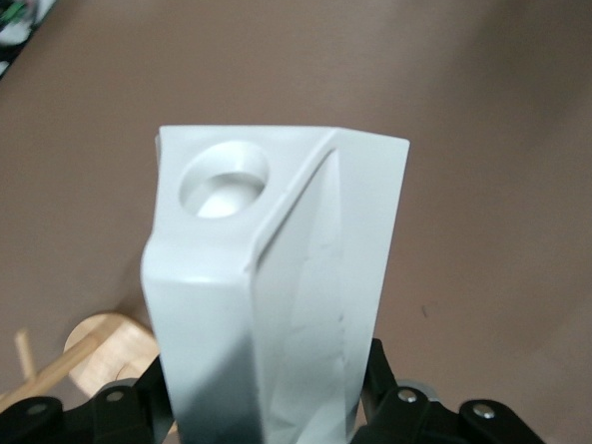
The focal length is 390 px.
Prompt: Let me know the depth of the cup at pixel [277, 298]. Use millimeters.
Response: About 94 millimetres

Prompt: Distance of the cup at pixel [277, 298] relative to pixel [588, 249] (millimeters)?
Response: About 639 millimetres

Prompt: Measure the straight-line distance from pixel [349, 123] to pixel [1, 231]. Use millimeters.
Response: About 530 millimetres

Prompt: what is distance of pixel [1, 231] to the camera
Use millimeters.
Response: About 564 millimetres

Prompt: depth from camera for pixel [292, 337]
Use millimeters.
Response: About 109 millimetres

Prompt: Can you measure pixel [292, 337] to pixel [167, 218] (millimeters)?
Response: About 49 millimetres

